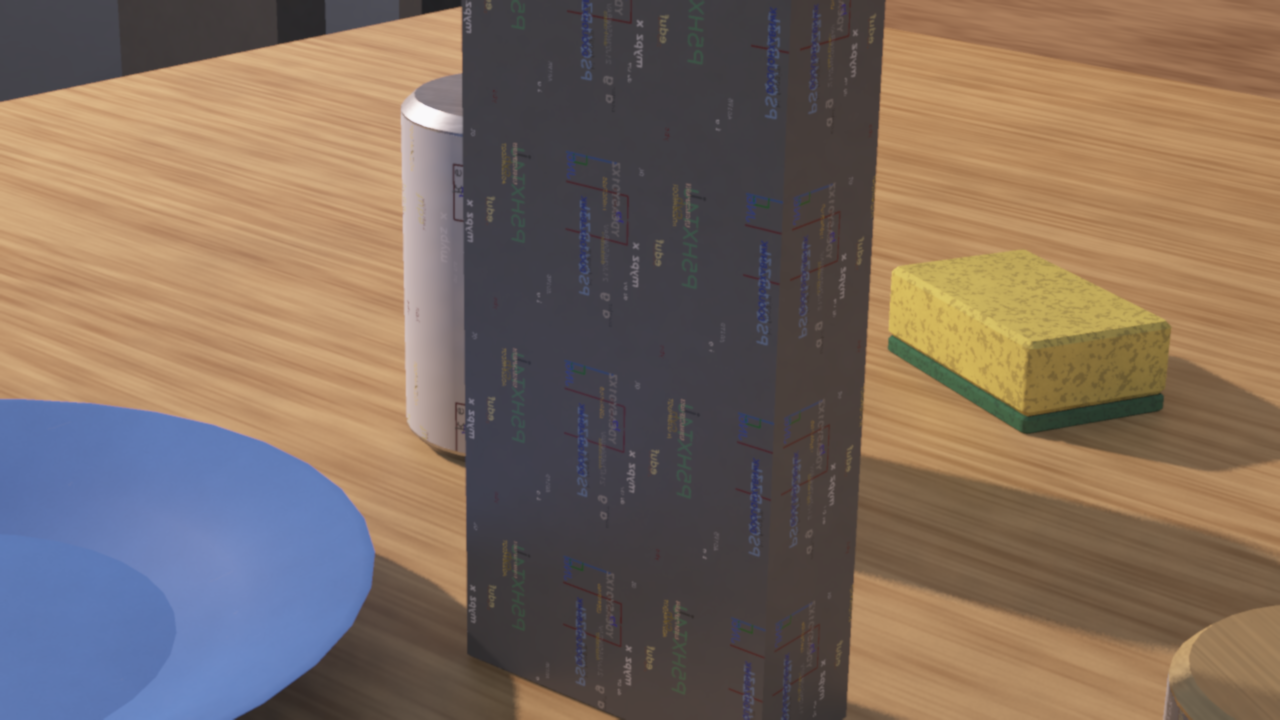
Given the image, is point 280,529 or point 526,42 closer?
point 526,42

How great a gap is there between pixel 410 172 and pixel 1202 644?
0.285 metres

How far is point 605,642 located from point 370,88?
0.650m

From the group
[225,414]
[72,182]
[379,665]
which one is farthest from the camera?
[72,182]

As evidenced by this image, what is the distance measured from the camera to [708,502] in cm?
53.2

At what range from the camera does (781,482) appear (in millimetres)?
522

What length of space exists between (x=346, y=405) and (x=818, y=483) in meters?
0.266

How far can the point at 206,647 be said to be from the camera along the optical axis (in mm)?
586

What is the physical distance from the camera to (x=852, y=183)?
0.516 meters

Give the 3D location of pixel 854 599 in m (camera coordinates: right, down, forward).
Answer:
(0.059, 0.065, 0.635)

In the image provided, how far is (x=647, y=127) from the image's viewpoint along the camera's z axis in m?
0.514

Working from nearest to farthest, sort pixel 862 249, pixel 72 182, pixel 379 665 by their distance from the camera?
pixel 862 249, pixel 379 665, pixel 72 182

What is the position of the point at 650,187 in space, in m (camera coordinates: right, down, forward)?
(0.002, -0.038, 0.518)

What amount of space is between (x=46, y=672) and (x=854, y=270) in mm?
226

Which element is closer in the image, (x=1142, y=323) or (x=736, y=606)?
(x=736, y=606)

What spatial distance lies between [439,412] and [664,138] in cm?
22.3

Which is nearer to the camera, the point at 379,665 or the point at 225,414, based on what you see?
the point at 379,665

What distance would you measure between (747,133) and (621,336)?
6.4 centimetres

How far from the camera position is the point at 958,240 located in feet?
3.103

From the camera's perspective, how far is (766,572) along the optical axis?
527 mm

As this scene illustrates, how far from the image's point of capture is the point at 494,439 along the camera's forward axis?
0.571 m

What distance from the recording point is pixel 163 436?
2.225 ft

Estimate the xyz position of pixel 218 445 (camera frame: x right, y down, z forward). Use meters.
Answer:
(-0.122, 0.025, 0.670)
